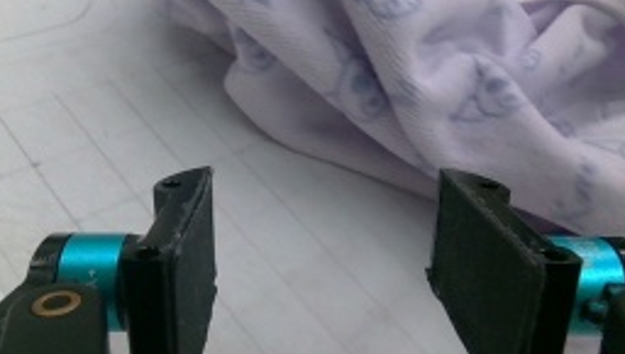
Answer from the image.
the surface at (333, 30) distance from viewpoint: 17 cm
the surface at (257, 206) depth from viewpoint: 17 cm
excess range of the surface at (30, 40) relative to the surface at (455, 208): 9 cm
